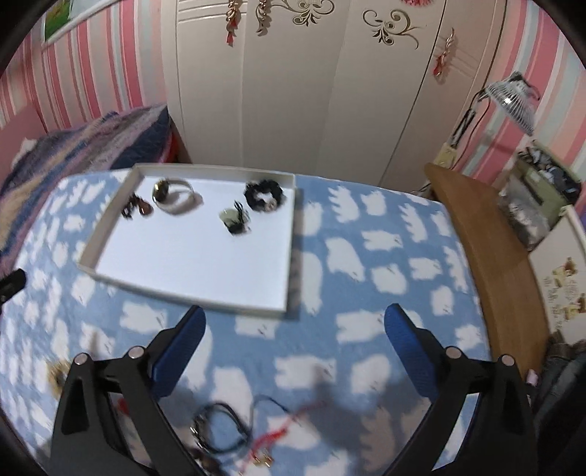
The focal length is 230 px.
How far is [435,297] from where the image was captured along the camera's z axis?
0.31 m

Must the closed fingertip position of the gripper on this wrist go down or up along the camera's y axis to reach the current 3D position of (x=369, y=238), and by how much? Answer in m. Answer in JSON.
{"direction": "up", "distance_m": 0.040}

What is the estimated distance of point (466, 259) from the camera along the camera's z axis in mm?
382

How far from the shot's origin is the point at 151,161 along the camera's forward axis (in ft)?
2.66

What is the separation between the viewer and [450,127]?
884 millimetres

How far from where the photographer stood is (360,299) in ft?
0.98

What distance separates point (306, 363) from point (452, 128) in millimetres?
1304

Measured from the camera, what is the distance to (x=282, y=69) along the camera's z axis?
753 millimetres

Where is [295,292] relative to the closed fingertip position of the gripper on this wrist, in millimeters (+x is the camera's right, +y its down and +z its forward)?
(1, 33, 167)

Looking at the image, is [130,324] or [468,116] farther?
[468,116]

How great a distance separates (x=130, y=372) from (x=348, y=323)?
0.27 m

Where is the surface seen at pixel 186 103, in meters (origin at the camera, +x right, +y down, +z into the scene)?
(-0.514, -0.658, 0.850)

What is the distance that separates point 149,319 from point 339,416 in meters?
0.27

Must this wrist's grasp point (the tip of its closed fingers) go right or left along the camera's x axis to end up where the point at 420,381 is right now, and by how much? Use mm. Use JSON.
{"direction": "right", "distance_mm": 49}

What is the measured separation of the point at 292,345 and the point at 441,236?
0.36 meters

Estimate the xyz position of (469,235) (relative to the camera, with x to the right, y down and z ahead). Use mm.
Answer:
(411, -10, 410)

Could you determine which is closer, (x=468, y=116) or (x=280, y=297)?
(x=280, y=297)

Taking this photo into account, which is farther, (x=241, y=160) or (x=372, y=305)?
(x=241, y=160)

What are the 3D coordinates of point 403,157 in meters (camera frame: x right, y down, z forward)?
(0.607, -0.457, 1.084)

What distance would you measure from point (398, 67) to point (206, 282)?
1077 mm

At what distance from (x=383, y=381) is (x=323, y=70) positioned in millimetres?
1049

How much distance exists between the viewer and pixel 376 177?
1213 millimetres

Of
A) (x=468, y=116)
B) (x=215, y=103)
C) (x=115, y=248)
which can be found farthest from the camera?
(x=215, y=103)

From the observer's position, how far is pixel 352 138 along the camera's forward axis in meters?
1.03

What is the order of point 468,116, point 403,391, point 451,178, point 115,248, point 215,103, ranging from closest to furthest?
point 403,391 → point 115,248 → point 451,178 → point 468,116 → point 215,103

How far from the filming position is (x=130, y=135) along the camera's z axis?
832mm

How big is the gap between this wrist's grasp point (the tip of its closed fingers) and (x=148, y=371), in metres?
0.09
